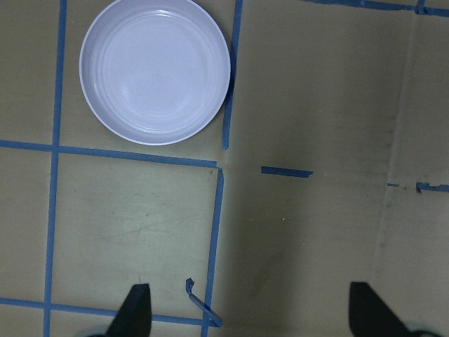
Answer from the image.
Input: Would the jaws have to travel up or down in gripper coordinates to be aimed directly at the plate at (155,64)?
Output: Up
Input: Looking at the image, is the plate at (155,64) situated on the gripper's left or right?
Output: Left
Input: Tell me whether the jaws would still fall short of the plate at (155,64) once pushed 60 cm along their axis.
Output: No
